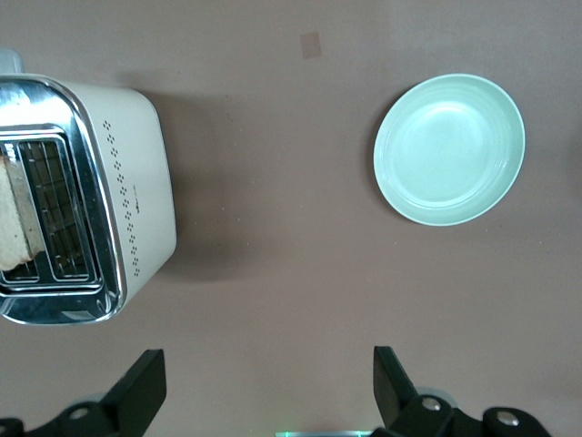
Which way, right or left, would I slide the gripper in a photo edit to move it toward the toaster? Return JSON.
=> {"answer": "left"}
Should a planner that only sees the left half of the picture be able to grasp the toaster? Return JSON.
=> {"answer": "yes"}
